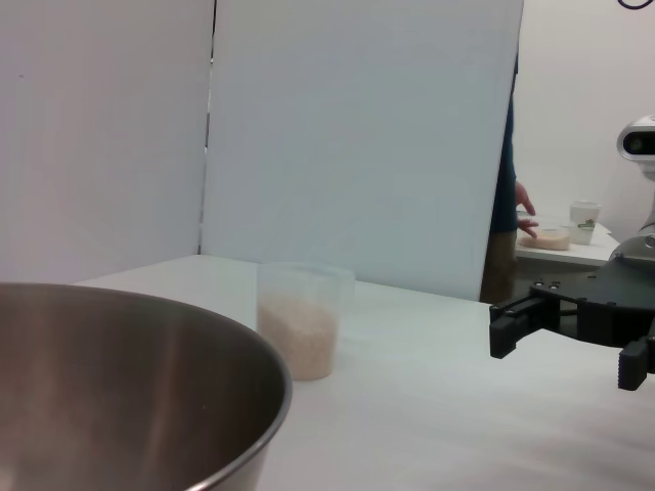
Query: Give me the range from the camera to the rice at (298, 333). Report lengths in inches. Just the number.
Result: 17.7
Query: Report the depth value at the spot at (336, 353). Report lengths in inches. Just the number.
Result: 20.7
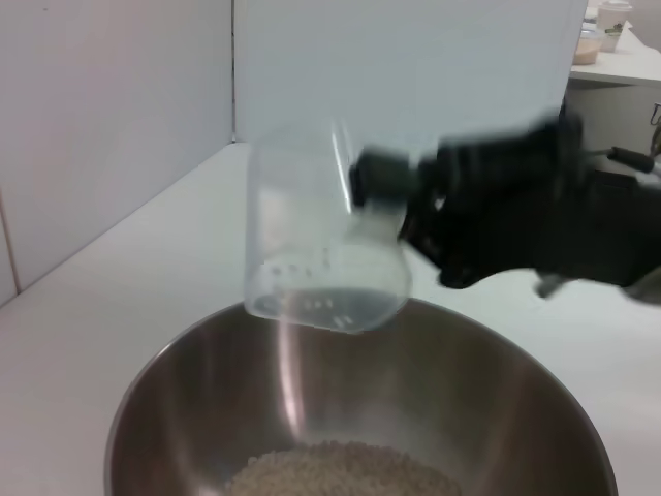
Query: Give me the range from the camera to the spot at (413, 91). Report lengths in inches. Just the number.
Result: 29.0
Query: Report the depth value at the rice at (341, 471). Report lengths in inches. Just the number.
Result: 14.4
